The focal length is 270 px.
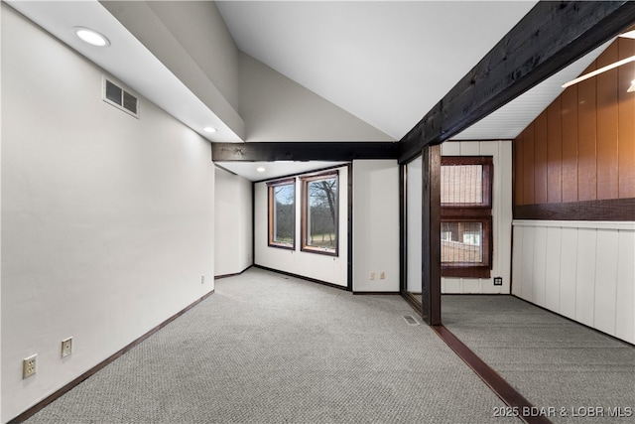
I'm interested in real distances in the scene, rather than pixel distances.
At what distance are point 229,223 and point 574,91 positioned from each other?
526 centimetres

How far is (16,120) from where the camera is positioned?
1.54 metres

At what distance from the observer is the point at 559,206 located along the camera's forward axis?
330cm

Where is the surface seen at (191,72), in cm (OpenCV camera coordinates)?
(-112, -124, 246)

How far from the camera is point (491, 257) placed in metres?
4.06

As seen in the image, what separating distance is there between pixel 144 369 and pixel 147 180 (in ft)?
5.36

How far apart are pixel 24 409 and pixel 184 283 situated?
1744 mm

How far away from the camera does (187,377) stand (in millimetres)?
2002

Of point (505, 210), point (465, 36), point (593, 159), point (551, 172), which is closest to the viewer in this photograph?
point (465, 36)

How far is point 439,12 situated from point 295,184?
3.69 meters

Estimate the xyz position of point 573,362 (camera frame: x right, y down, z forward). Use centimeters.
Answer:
(206, 121, 221)

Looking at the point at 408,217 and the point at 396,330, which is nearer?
the point at 396,330

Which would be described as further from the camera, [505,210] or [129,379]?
[505,210]

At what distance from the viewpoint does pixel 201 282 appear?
3768 millimetres

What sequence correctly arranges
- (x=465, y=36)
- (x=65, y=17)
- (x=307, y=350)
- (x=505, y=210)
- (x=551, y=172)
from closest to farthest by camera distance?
(x=65, y=17) < (x=465, y=36) < (x=307, y=350) < (x=551, y=172) < (x=505, y=210)

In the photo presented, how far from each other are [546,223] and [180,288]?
15.0 feet

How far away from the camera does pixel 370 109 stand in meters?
3.53

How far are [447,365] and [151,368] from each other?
2.30m

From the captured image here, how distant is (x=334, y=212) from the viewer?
15.3 ft

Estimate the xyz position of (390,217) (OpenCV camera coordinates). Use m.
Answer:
(1.08, 0.09, 4.06)

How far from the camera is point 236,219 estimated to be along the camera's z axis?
5328 millimetres

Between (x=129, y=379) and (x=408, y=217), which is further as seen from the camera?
(x=408, y=217)

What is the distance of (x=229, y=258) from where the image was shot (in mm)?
5199
